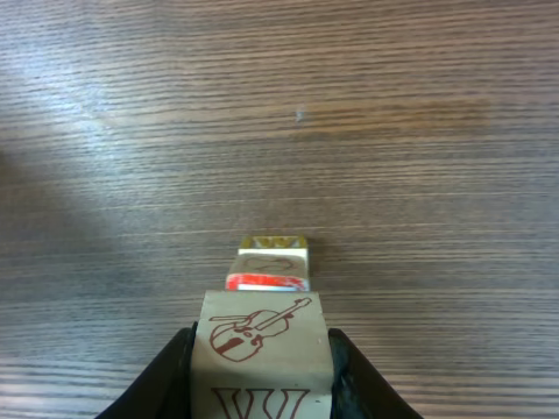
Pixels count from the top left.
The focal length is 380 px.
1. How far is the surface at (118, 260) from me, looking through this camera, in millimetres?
roughly 198 mm
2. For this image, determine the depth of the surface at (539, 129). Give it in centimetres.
roughly 18.2 cm
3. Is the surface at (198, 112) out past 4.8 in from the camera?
yes
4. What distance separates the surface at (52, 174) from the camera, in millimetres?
roughly 194 mm
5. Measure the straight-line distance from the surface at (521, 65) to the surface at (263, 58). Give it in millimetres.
roughly 120 mm
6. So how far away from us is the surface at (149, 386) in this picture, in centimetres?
roughly 6.3 cm
